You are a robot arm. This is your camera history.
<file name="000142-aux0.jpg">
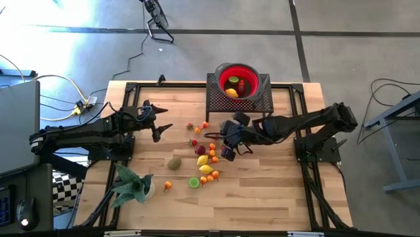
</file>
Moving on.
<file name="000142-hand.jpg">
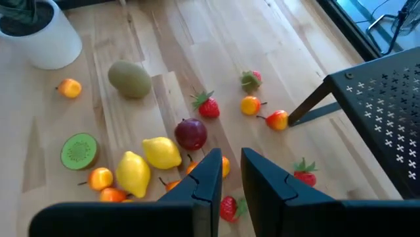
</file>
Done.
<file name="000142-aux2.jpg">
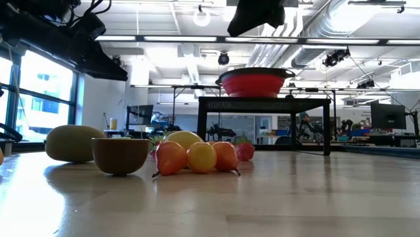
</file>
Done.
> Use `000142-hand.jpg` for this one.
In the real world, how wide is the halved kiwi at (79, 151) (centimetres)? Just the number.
4.8
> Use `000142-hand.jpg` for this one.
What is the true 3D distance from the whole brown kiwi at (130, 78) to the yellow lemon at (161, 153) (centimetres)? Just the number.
12.8
